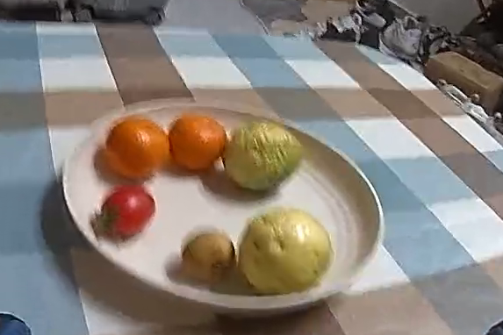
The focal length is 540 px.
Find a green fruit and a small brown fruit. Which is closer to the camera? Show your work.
Green fruit: at (264, 155), depth ≈ 39.8 cm
Small brown fruit: at (210, 254), depth ≈ 32.2 cm
Compare the depths: 32.2 < 39.8
Answer: small brown fruit
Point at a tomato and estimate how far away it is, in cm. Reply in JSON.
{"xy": [126, 210], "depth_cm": 33.8}
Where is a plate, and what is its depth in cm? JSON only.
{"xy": [359, 210], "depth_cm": 40.7}
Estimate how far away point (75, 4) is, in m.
1.946
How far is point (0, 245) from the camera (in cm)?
32.2
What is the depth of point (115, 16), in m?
2.024
